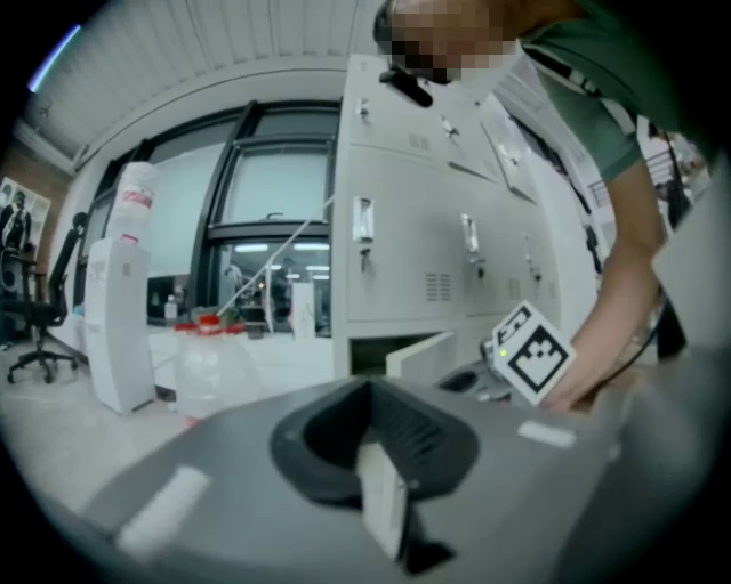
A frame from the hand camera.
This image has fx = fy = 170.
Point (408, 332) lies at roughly 14.1 inches from the camera.
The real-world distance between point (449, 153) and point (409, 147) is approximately 5.6 inches.
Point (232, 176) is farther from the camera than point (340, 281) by 25.5 inches.
